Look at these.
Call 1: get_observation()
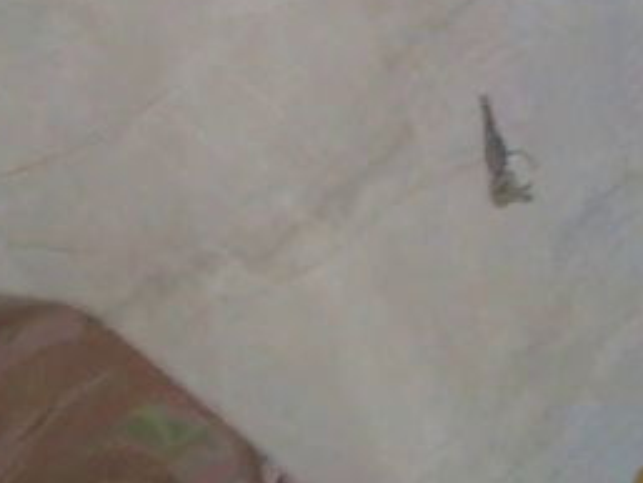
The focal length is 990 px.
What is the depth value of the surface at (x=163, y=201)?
24.5 cm
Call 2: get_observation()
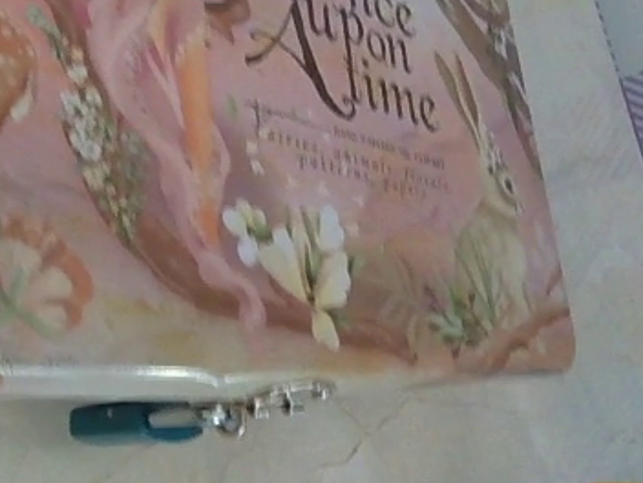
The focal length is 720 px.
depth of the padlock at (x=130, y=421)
16.8 cm
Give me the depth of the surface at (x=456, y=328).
19.0 cm
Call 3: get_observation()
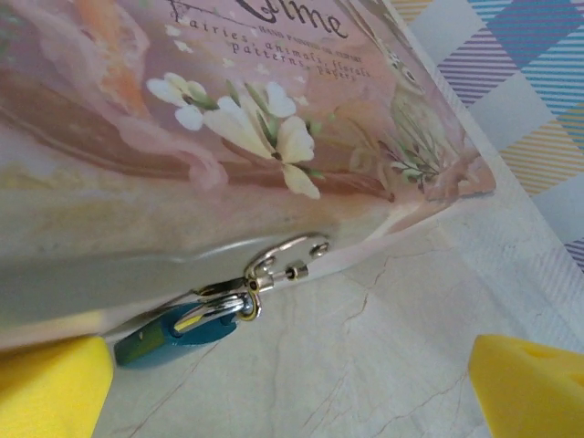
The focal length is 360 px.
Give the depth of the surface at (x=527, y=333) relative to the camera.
30.1 cm
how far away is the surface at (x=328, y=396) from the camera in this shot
15.4 cm
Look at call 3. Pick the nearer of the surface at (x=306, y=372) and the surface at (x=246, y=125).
the surface at (x=246, y=125)
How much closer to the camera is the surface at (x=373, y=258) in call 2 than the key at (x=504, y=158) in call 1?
21.3 cm
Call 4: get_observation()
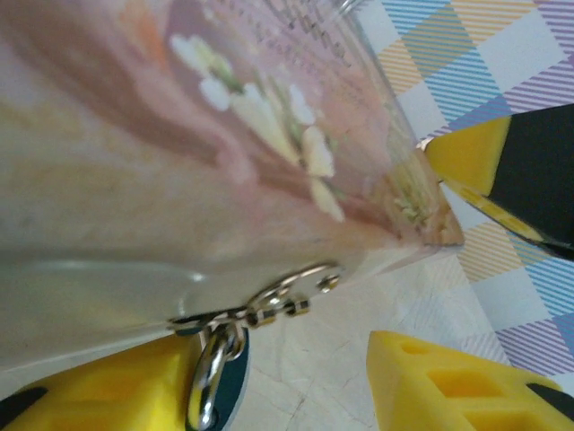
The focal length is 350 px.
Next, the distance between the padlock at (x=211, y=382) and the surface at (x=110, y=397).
2.0 cm
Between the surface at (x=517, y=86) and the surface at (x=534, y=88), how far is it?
2.4 cm
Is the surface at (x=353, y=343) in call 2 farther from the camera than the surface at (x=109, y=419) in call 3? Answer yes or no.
yes
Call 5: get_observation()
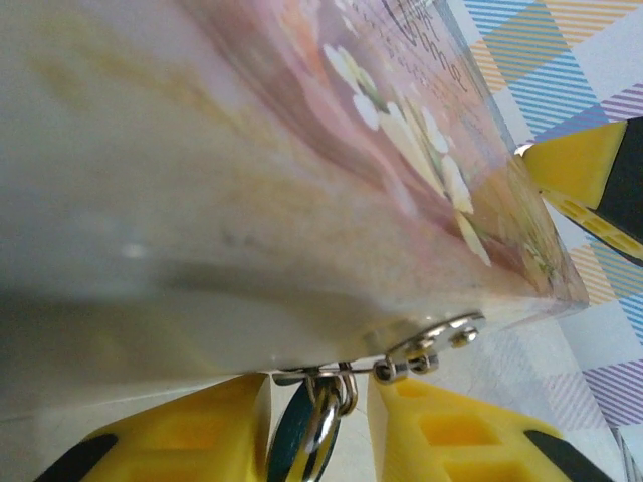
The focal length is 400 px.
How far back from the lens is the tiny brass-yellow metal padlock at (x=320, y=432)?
8.1 cm
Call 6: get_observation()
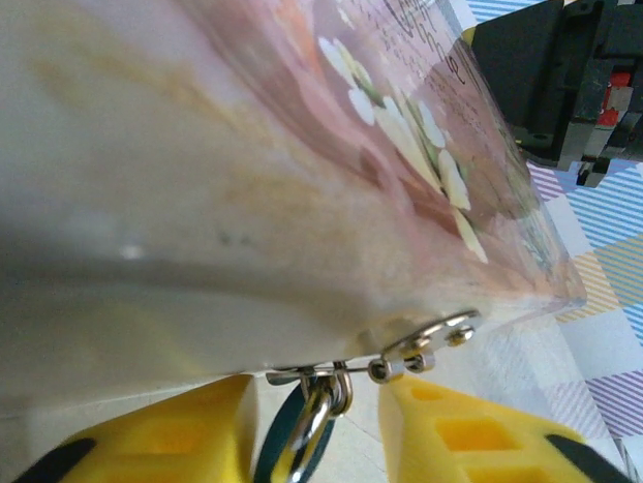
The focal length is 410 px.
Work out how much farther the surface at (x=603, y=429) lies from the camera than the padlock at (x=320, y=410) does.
43.6 cm
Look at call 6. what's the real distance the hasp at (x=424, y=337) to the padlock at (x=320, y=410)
2.7 cm
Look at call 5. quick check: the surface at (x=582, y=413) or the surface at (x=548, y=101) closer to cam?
the surface at (x=582, y=413)
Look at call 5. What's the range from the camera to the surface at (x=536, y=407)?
32.8 cm
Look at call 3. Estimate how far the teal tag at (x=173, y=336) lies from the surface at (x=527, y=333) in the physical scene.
32.2 cm
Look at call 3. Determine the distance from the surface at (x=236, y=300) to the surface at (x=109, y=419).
6.0 cm
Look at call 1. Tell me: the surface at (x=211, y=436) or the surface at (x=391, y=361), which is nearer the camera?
the surface at (x=211, y=436)
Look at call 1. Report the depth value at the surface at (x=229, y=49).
26.2 cm
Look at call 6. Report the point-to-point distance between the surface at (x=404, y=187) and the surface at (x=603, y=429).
62.1 cm
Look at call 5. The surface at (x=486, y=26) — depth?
60.9 cm
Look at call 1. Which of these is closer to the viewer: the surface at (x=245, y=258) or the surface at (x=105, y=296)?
the surface at (x=105, y=296)
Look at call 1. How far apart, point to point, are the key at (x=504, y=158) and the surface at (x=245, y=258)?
15.0 cm
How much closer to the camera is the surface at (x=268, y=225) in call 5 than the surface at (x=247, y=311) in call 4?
3.3 cm
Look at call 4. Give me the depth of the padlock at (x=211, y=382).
7.7 cm
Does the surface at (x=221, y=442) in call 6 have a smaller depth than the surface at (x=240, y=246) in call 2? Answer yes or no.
yes
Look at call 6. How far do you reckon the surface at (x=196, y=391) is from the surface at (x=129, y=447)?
1.9 cm
